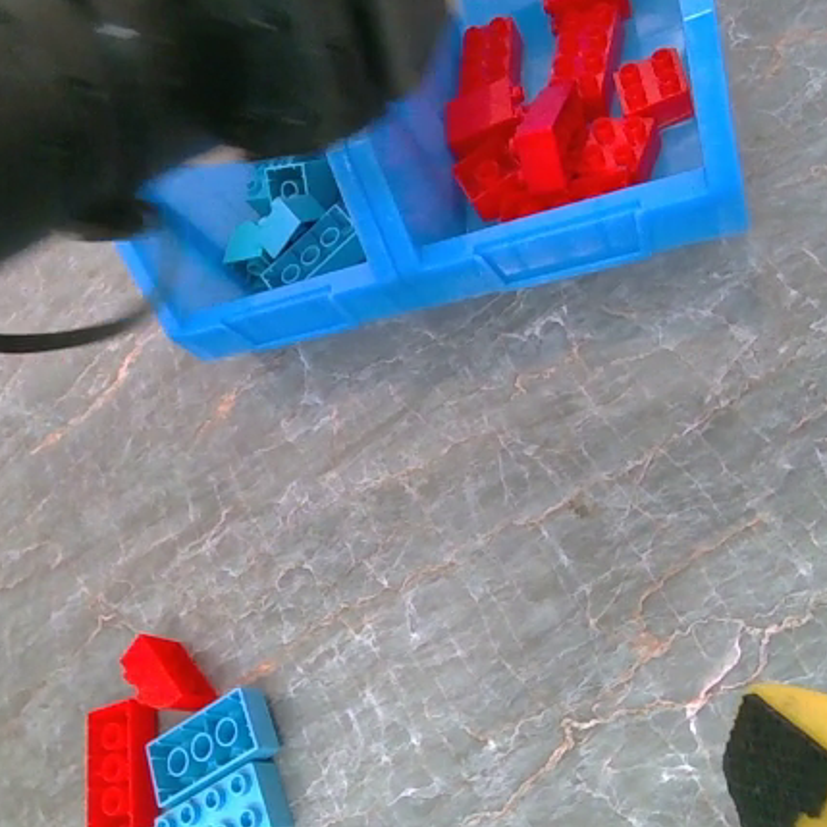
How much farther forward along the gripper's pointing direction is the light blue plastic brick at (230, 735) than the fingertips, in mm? roughly 199 millimeters
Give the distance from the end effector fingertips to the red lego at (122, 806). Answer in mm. roughly 344 millimeters
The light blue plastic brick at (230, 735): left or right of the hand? left
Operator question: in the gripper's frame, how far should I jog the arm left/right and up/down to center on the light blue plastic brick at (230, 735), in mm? left: 60 millimeters and down: 222 millimeters
